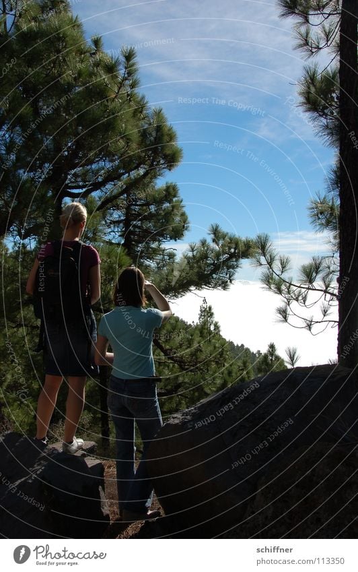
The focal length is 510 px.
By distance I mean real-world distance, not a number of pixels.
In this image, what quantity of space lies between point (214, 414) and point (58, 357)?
4.30ft

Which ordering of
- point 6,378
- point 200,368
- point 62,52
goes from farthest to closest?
point 200,368 > point 6,378 > point 62,52

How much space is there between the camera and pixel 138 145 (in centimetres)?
944

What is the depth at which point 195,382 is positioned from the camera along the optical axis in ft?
36.1

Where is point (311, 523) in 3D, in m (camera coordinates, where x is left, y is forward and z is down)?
(-0.75, 2.90, 1.34)

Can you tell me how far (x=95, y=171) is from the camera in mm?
8969

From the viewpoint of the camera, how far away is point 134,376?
3.60m

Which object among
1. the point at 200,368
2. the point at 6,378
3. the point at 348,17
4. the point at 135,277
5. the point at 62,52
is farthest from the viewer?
the point at 200,368

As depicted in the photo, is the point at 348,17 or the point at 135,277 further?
the point at 348,17

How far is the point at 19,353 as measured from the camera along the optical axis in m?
10.1

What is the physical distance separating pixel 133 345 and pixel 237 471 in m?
1.11

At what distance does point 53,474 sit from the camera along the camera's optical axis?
3.56 metres

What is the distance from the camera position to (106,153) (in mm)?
8688

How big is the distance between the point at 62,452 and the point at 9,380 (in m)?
6.03

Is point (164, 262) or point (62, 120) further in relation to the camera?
point (164, 262)

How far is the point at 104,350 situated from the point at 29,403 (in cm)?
623

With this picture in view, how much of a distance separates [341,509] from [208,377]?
26.6ft

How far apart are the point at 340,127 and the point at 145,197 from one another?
4.76 m

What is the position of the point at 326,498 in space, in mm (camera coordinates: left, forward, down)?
(-835, 2902, 1208)

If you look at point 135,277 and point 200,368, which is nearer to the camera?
point 135,277

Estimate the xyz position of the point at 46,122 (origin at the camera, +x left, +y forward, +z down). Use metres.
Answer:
(2.00, 7.71, -2.47)

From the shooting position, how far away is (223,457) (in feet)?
11.5

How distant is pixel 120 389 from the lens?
362cm
